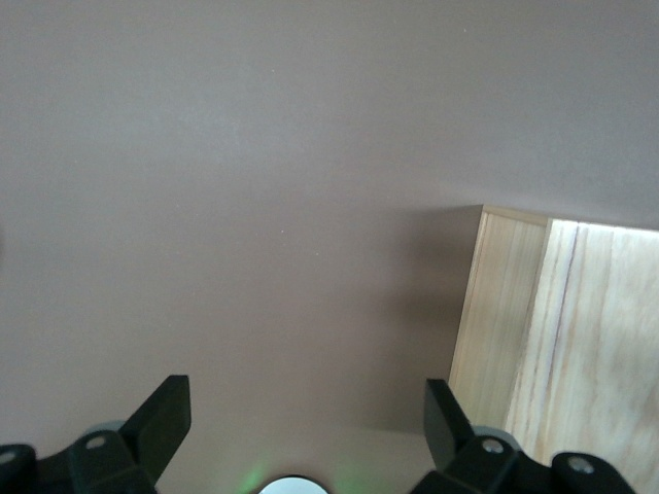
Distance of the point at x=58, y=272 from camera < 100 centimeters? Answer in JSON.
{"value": true}

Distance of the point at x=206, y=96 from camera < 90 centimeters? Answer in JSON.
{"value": true}

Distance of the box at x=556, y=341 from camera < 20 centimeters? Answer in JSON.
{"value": false}

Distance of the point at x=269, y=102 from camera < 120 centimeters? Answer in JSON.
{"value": true}

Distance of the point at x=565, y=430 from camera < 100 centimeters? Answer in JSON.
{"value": true}

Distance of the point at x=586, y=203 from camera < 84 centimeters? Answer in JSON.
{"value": true}

